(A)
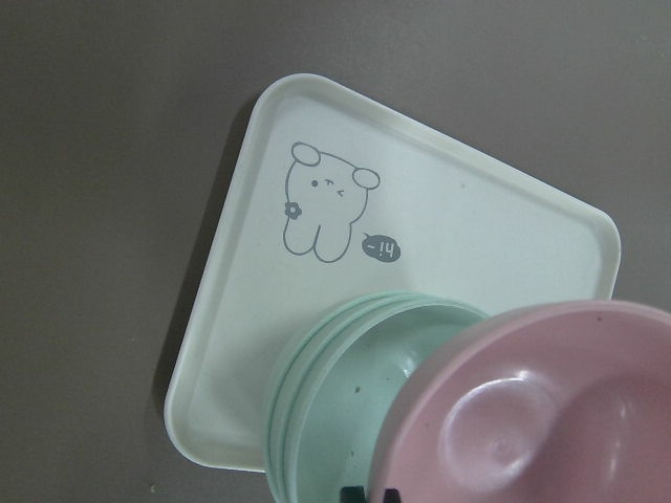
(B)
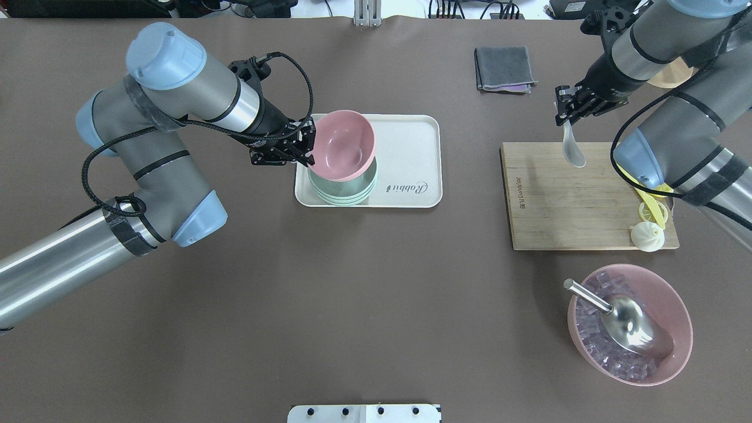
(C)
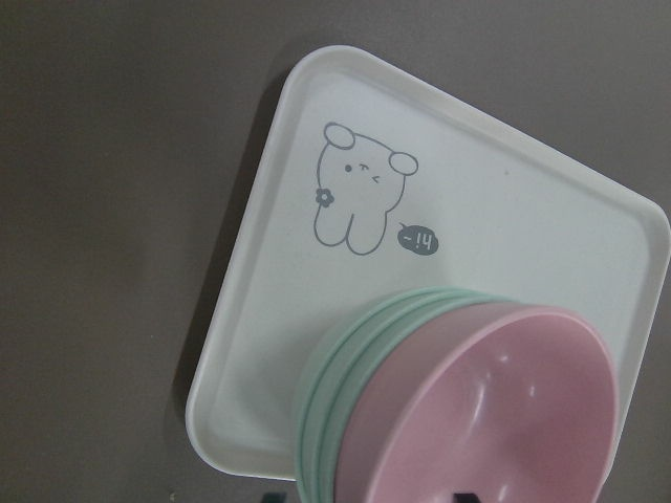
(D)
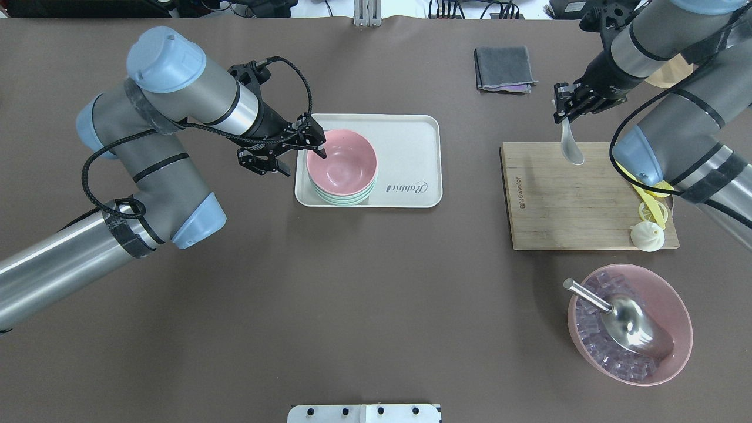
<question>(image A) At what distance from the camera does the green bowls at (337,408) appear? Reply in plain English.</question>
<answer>About 258 millimeters from the camera.</answer>
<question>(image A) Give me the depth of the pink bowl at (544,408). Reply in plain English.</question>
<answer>212 millimeters from the camera.</answer>
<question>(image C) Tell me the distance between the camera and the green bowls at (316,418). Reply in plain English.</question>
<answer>It's roughly 224 millimeters from the lens.</answer>
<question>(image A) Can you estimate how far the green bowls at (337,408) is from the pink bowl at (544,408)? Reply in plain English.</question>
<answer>Around 102 millimeters, point to point.</answer>
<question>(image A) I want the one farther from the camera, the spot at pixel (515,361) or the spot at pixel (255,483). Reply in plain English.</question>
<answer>The spot at pixel (255,483) is the more distant one.</answer>
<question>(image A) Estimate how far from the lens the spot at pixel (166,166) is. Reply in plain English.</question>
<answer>The camera is 249 millimeters from the spot at pixel (166,166).</answer>
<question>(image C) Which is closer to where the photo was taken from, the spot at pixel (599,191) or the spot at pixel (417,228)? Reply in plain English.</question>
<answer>The nearer one is the spot at pixel (417,228).</answer>
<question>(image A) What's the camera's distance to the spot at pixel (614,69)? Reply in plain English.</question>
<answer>Roughly 383 millimeters from the viewpoint.</answer>
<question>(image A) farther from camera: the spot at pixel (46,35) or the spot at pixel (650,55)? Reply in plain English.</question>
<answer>Looks like the spot at pixel (650,55).</answer>
